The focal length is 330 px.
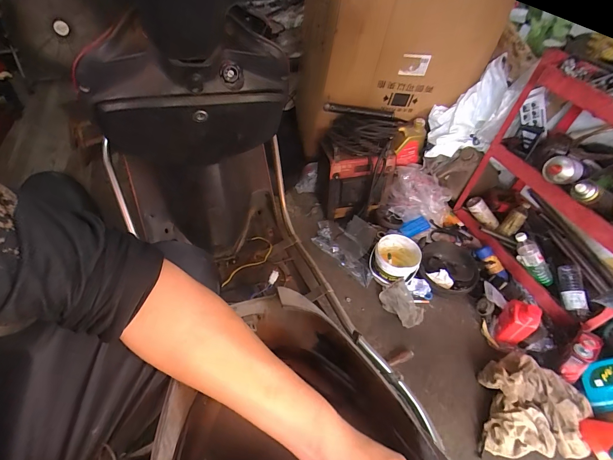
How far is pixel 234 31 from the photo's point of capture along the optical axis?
608 millimetres

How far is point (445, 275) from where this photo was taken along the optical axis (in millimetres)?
1260

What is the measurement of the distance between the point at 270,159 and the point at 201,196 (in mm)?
239

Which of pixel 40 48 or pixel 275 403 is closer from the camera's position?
pixel 275 403

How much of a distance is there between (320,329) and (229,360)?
19.2 cm

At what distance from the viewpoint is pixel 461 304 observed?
120.8cm

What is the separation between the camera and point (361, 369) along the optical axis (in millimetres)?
410

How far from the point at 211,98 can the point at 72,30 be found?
2008 millimetres

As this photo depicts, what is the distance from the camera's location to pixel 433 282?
4.093ft

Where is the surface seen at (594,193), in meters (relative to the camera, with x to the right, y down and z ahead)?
(0.802, -0.103, 0.911)

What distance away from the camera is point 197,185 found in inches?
30.59

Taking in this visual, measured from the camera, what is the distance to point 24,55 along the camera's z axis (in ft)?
6.613

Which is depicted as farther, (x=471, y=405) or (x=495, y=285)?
(x=495, y=285)

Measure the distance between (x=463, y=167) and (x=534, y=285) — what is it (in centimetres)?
51.1

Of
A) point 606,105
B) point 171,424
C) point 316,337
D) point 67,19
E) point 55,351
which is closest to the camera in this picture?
point 55,351

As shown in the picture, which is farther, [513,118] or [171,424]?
[513,118]

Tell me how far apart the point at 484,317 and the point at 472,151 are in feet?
2.084

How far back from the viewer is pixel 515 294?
1200mm

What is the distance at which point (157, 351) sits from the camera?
0.937 feet

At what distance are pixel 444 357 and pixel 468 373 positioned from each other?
0.087 meters

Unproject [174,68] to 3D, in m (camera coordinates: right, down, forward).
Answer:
(-0.221, -0.272, 0.550)

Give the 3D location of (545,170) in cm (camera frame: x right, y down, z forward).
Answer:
(73.3, -18.2, 100.0)

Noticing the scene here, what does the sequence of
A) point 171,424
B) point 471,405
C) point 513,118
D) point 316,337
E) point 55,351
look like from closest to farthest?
point 55,351
point 171,424
point 316,337
point 471,405
point 513,118
